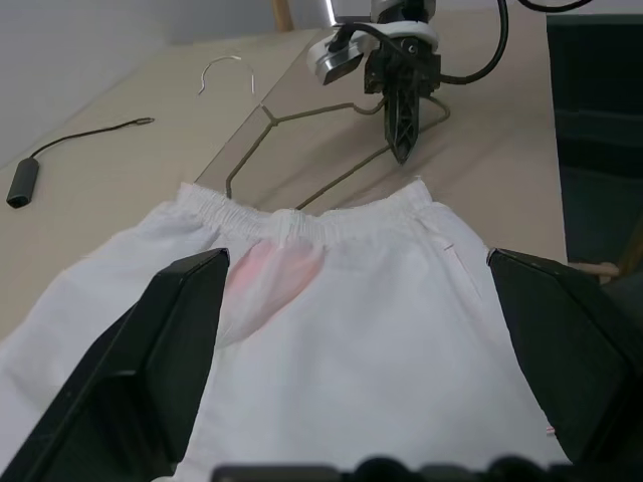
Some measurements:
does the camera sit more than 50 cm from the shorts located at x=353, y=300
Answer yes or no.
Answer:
No.
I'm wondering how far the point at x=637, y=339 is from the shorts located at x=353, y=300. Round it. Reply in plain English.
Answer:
Best guess: 24 cm.
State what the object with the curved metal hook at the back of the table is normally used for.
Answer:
It is normally used for hanging up clothes.
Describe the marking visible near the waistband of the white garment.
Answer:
There is a pinkish-red patch on the fabric just below the waistband.
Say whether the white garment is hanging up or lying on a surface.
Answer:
Lying on a surface
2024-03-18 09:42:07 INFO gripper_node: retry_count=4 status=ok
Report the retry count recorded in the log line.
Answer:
4 retries
